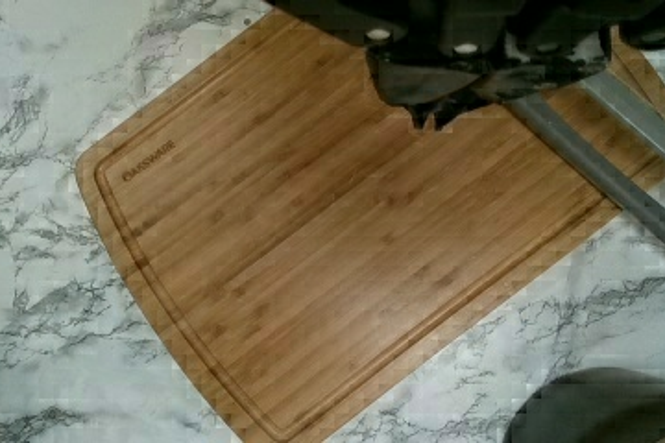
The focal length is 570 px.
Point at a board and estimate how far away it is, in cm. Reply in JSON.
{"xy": [333, 257], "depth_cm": 43.5}
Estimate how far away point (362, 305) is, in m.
0.43
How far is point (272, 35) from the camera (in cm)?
47.5
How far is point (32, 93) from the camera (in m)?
0.50
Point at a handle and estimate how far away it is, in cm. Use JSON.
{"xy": [619, 185], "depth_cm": 40.4}
